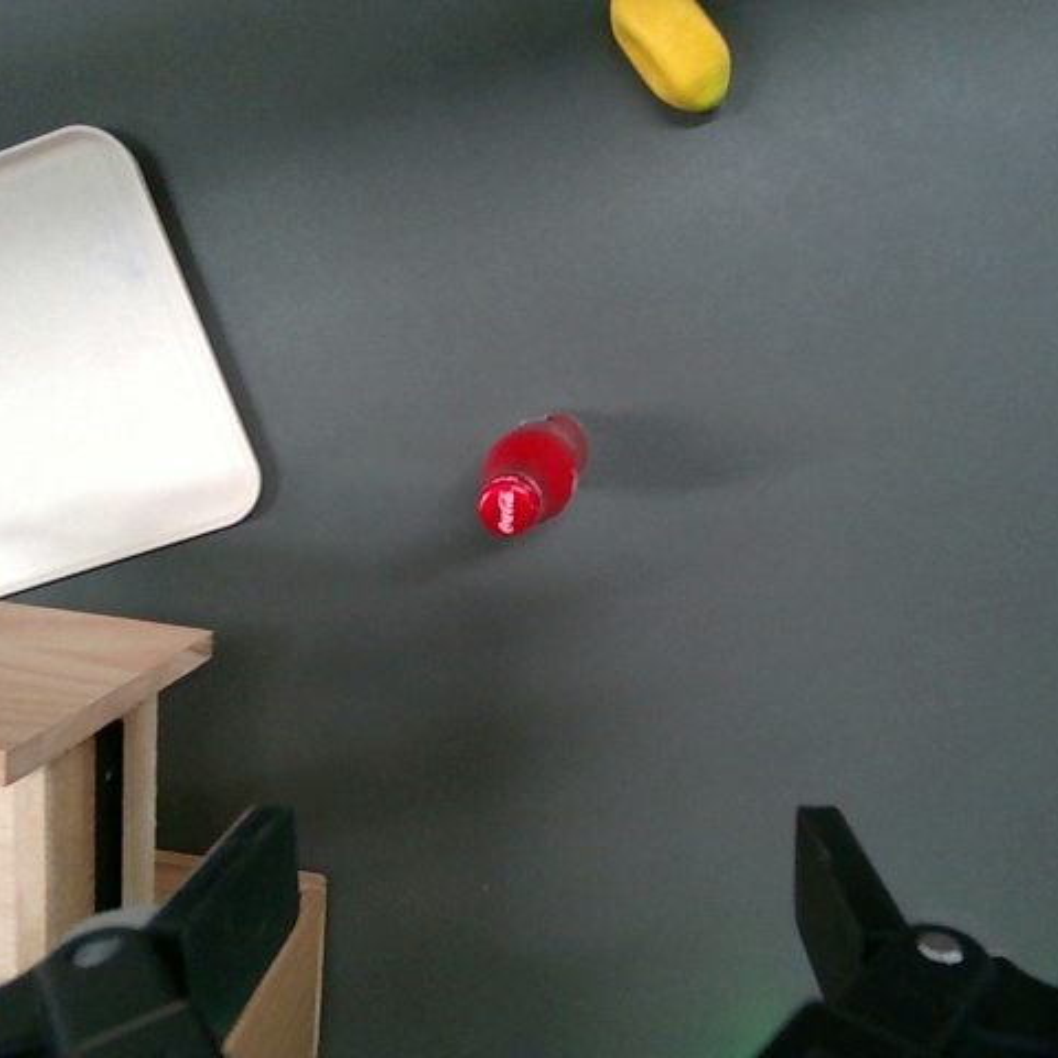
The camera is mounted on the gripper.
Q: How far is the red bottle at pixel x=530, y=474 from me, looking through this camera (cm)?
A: 42 centimetres.
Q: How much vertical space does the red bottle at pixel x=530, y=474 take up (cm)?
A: It stands 18 centimetres high.
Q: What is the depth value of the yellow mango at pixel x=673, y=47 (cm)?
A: Roughly 47 centimetres.
